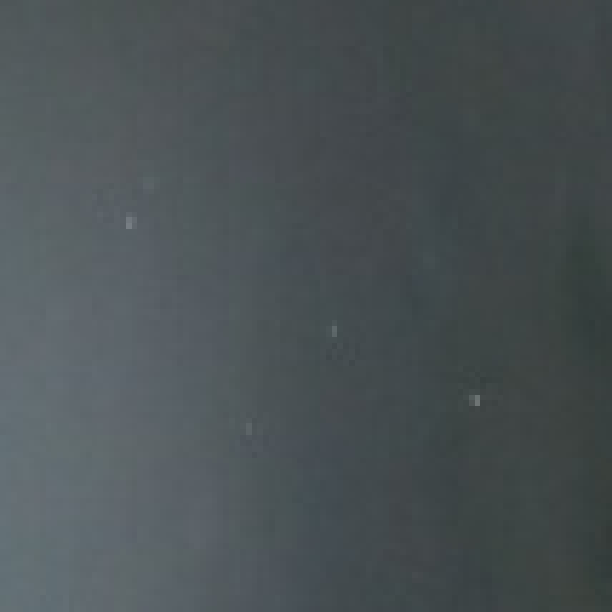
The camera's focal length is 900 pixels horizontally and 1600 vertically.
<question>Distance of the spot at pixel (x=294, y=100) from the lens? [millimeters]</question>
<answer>161 millimeters</answer>
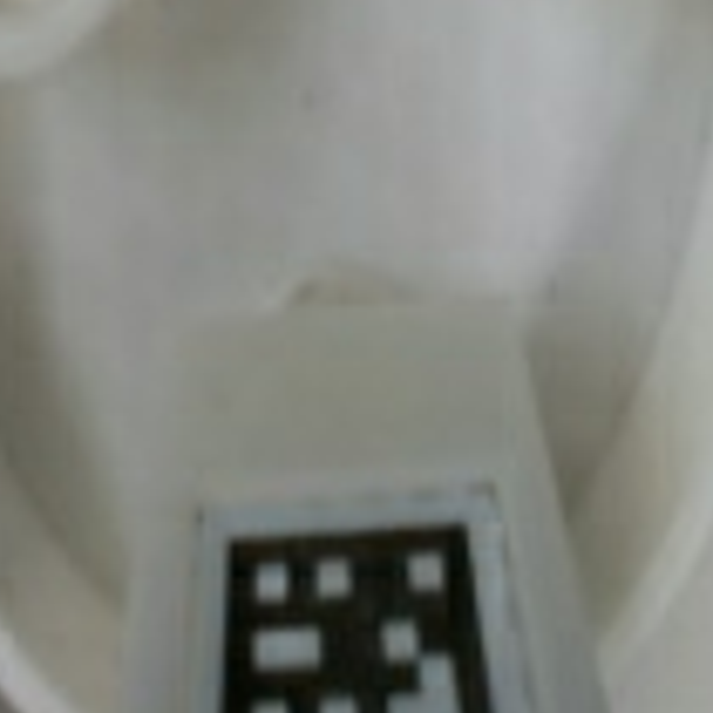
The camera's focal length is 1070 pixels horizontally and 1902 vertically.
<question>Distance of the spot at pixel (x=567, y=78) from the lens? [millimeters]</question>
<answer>126 millimeters</answer>
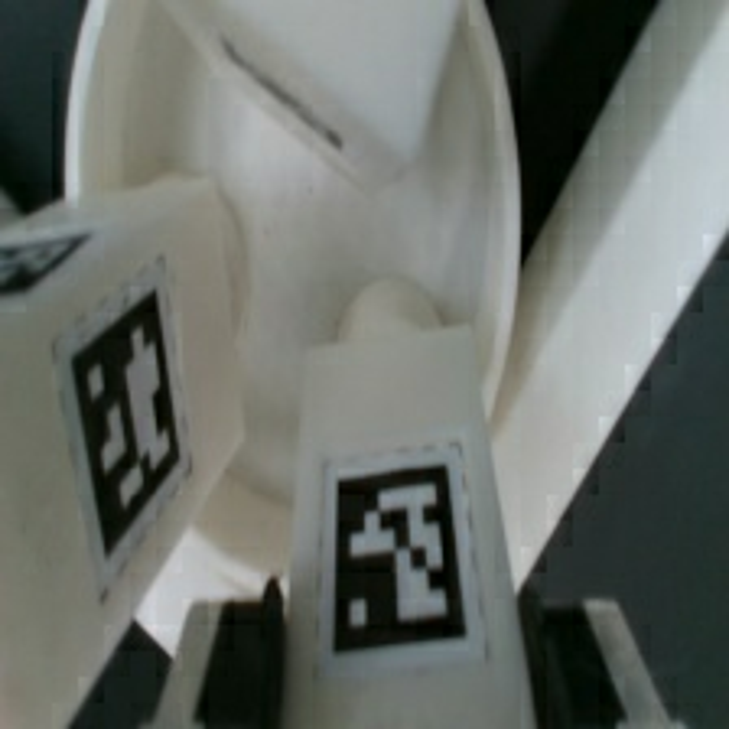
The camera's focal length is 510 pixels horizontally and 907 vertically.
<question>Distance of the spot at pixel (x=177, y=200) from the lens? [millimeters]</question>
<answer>102 millimeters</answer>
